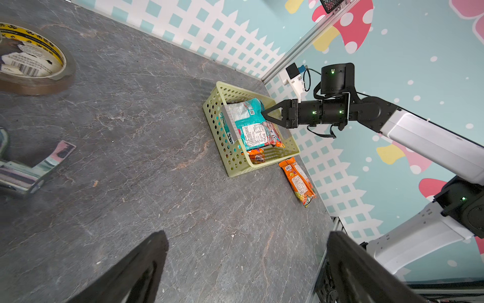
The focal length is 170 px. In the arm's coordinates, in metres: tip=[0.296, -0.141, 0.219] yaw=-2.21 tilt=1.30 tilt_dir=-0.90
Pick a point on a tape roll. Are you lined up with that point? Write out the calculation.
Tape roll: pixel (51, 74)
Spot straight below the gripper: (133, 278)
Gap right in the image: about -0.194 m
Gap up in the image: about 0.201 m
Image right, in the arm's axes = (cos(yaw), sin(yaw)) = (cos(-2.21), sin(-2.21)) = (-0.597, -0.803)
Image up, in the arm's axes = (-sin(yaw), cos(yaw)) = (0.803, -0.597)
Move = gap right * image right + gap up * image up = -0.194 * (-0.597, -0.803) + 0.201 * (0.803, -0.597) = (0.277, 0.036) m
Target = tip + move = (0.296, -0.141) + (0.277, 0.036) = (0.573, -0.105) m
Length of the move = sqrt(0.277^2 + 0.036^2) = 0.279 m
Lined up (within 0.02 m)? 0.279 >= 0.02, so no
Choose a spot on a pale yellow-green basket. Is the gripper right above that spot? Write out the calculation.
Pale yellow-green basket: pixel (232, 153)
Spot straight below the gripper: (133, 278)
Gap right in the image: about 0.108 m
Gap up in the image: about 0.219 m
Image right, in the arm's axes = (cos(yaw), sin(yaw)) = (cos(-2.21), sin(-2.21)) = (-0.597, -0.803)
Image up, in the arm's axes = (-sin(yaw), cos(yaw)) = (0.803, -0.597)
Move = gap right * image right + gap up * image up = 0.108 * (-0.597, -0.803) + 0.219 * (0.803, -0.597) = (0.111, -0.217) m
Target = tip + move = (0.296, -0.141) + (0.111, -0.217) = (0.407, -0.358) m
Length of the move = sqrt(0.111^2 + (-0.217)^2) = 0.244 m
Lined up (within 0.02 m)? 0.244 >= 0.02, so no
